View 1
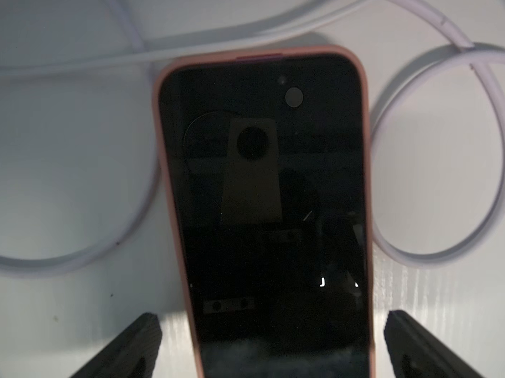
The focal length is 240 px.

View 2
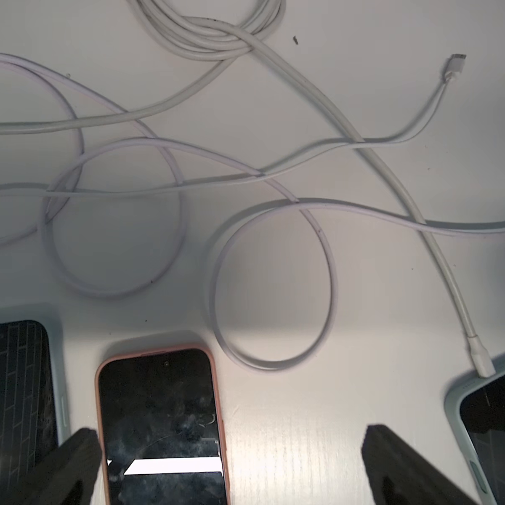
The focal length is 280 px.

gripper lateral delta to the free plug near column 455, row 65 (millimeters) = 173 right
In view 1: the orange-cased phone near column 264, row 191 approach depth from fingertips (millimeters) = 10
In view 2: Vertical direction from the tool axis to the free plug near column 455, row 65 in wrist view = up
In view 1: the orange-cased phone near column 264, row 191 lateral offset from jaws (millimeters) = 4 left
